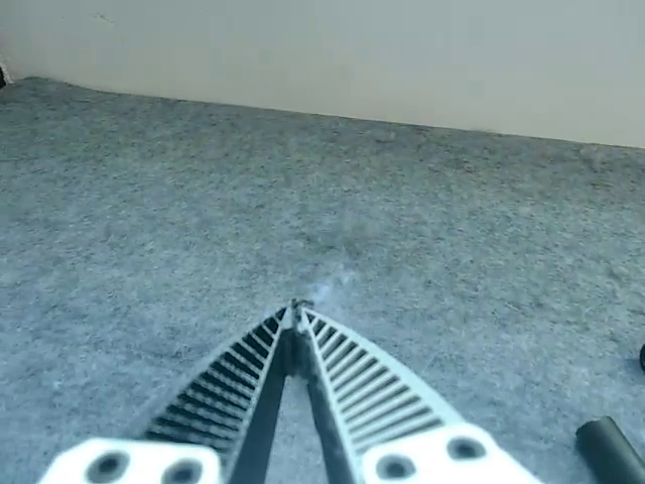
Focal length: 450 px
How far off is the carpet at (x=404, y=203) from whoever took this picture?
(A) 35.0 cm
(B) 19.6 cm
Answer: A
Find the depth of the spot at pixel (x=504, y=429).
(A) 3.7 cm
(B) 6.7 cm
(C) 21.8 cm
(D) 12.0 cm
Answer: C
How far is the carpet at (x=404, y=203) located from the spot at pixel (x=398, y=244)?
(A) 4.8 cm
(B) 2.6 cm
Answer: A
